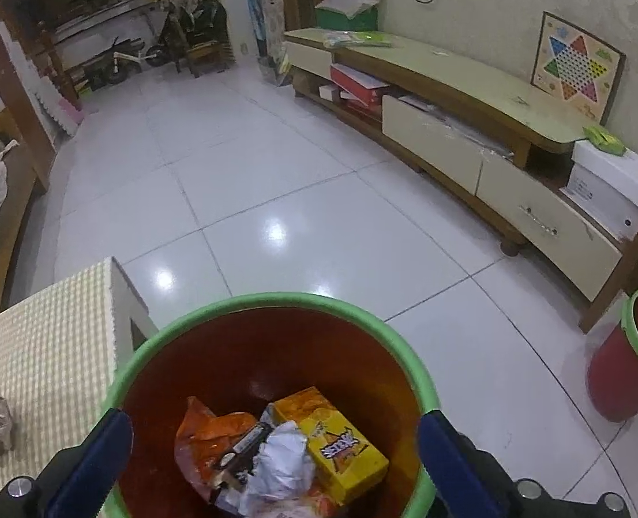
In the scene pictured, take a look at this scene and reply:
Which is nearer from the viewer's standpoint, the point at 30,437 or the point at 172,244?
the point at 30,437

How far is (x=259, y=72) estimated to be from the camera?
96.81 inches

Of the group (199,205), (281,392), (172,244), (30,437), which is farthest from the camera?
(199,205)

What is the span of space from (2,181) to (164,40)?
2.676 meters

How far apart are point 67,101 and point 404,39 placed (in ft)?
9.865

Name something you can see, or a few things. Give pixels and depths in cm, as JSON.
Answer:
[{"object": "white paper ball", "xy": [281, 461], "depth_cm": 27.5}, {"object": "orange wrapper", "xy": [210, 432], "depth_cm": 31.5}, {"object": "red bin", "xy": [274, 308], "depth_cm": 29.9}, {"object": "yellow box", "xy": [342, 453], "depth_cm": 30.2}]

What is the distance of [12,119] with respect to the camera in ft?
4.216

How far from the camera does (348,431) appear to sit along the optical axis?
0.327m

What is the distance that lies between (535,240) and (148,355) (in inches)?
38.44

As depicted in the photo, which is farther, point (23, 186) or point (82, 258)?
point (23, 186)

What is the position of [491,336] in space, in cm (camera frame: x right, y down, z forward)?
(42.8, 17.2, 78.7)

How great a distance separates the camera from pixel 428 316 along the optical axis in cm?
83.8

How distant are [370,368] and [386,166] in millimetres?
1136

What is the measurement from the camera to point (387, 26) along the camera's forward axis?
1.503m

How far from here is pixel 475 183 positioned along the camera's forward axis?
1.010 meters

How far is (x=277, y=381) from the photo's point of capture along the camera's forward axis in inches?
14.38

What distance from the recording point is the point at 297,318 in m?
0.303

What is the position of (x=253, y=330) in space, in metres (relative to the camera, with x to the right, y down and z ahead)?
(-0.059, 0.064, 0.312)
